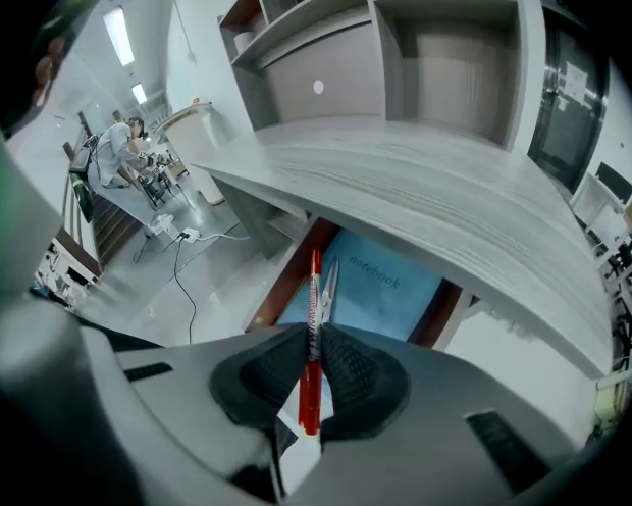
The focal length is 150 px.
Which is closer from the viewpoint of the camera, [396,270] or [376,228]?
[376,228]

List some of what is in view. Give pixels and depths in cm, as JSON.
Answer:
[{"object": "red pen", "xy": [312, 329], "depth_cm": 11.2}, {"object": "open drawer", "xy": [288, 272], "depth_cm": 19.6}, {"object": "blue notebook", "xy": [374, 287], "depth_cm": 17.2}]

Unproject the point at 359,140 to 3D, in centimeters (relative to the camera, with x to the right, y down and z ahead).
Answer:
(5.4, -14.1, 16.2)

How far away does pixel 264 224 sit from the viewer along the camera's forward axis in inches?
33.86

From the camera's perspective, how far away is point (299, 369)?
0.10 meters

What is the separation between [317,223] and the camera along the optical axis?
192 millimetres

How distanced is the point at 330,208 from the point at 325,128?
286mm

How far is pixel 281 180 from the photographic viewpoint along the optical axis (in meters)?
0.12

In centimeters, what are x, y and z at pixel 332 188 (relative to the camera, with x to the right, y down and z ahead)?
(1.1, -4.2, 9.5)

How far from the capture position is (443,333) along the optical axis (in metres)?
0.10

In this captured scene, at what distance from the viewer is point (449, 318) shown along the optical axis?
0.10 meters

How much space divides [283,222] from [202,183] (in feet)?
2.77

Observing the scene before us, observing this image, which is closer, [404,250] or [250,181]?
[404,250]

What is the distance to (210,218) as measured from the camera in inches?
38.90

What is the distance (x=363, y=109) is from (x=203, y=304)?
130.4 cm

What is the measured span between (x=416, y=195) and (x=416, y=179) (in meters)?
0.02

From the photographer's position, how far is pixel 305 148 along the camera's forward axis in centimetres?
17.2

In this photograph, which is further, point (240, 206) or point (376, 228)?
point (240, 206)
